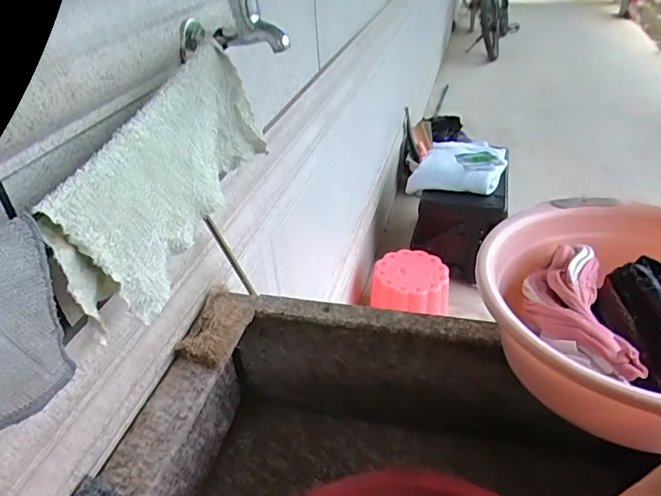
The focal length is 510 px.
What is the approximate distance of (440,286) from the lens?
5.040ft

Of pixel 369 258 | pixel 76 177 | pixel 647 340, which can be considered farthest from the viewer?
pixel 369 258

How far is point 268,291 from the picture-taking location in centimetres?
91.9

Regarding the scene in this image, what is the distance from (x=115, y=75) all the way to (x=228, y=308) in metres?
0.306

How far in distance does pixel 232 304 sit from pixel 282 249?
32.6cm

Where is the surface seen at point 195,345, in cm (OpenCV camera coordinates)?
(-16.0, 11.6, 60.3)

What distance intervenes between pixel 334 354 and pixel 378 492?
196 millimetres

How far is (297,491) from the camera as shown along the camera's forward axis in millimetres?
703

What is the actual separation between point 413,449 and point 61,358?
1.805 ft

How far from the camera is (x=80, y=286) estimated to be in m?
0.378

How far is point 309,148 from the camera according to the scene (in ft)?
3.440

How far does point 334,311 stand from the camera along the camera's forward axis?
66.7 centimetres

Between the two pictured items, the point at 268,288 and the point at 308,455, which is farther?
the point at 268,288

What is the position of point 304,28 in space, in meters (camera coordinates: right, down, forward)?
(-0.051, -0.433, 1.006)

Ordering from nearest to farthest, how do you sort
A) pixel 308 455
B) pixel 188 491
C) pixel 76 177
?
pixel 76 177, pixel 188 491, pixel 308 455

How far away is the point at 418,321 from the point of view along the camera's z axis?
638 mm

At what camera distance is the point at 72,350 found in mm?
455

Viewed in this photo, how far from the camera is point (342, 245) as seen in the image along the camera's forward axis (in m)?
1.469

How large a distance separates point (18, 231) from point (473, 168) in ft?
5.079

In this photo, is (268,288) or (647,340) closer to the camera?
(647,340)

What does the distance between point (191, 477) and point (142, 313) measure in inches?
12.66

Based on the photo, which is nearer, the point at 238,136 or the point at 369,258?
the point at 238,136

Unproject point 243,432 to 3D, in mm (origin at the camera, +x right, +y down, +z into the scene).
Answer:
(-130, 276, 761)
